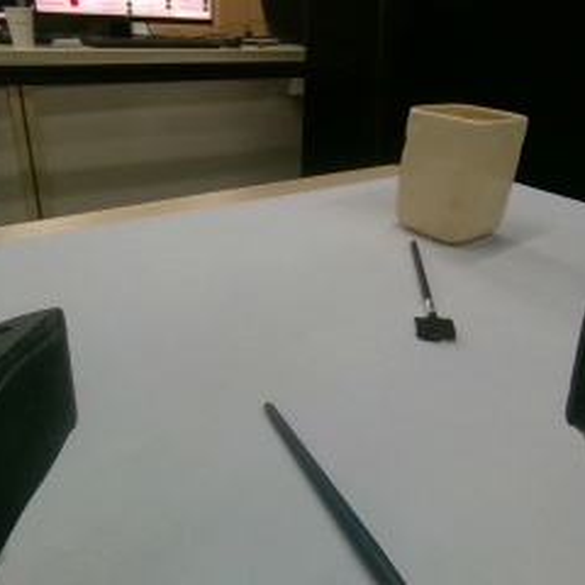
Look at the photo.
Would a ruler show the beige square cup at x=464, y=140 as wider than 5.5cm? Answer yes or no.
yes
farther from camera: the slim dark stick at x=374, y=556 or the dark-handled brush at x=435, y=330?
the dark-handled brush
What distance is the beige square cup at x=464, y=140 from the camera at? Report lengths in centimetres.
43.4cm
